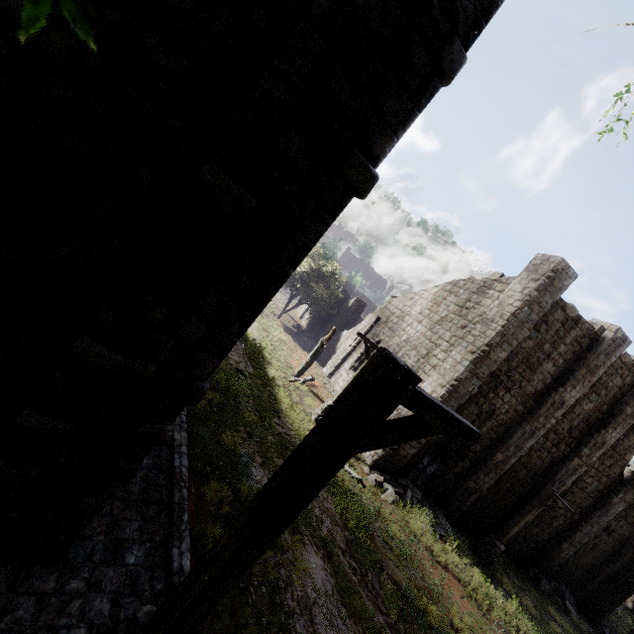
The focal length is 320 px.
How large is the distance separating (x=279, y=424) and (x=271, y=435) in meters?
1.20

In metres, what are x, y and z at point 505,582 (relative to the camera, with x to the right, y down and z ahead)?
(8.65, 12.19, 14.52)

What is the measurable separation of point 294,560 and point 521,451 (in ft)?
45.1

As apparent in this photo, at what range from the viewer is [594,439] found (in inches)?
650

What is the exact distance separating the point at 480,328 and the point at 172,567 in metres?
14.0

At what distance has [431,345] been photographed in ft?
55.6

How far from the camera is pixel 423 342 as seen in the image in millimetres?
17625

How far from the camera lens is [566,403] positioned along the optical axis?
1540 centimetres

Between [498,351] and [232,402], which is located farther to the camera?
[498,351]

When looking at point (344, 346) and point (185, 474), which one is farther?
point (344, 346)

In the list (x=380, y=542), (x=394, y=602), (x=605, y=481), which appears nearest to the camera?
(x=394, y=602)

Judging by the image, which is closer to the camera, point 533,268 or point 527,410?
point 533,268

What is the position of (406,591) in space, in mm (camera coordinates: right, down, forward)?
(2576, 7900, 9109)

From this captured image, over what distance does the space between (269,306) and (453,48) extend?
98.1 feet

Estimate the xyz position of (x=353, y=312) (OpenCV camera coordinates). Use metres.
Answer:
(3.21, -0.40, 28.12)

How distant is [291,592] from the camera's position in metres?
6.68

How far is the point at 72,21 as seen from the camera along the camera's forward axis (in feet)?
1.48

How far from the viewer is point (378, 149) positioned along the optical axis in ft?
10.4

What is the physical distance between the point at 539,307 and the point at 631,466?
48.3 feet

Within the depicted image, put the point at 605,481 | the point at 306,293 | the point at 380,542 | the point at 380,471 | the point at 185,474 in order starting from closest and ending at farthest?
the point at 185,474
the point at 380,542
the point at 380,471
the point at 605,481
the point at 306,293

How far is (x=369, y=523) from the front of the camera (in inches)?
427

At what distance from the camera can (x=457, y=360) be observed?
47.5 feet

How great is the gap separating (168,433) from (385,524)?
10.8 metres
